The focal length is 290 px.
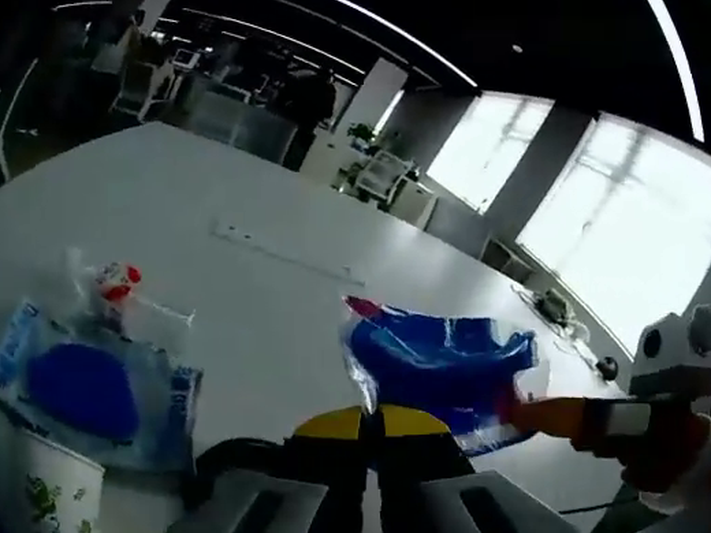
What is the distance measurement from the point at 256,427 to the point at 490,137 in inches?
162.32

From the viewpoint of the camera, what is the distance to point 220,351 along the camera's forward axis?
26.1 centimetres

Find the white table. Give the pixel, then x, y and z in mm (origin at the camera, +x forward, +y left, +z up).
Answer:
(255,323), at (321, 119, -65)

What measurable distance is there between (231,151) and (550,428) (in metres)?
1.013

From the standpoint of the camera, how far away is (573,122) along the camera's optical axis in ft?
6.943

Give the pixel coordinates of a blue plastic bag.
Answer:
(439, 361)

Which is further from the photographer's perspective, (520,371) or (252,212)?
(252,212)

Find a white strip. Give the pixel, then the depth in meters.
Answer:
[289,252], 0.499 meters

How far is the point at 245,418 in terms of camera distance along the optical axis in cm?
21.5

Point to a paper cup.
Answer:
(56, 517)

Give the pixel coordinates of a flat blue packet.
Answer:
(84, 391)

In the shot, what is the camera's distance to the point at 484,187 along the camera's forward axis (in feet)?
10.477

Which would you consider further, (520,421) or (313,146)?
(313,146)

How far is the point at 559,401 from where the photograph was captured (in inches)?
4.95

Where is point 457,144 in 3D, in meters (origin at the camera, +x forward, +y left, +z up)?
(3.930, -1.518, 1.878)

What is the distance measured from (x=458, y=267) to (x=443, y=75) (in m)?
5.032

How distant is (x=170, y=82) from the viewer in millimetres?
2145

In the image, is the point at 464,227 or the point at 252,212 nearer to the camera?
the point at 252,212

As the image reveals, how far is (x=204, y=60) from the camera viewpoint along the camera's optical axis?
2462 millimetres

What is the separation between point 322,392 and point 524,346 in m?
0.209

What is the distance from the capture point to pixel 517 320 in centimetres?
88.1

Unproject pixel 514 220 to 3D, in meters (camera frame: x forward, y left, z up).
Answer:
(2.599, -1.608, 0.482)
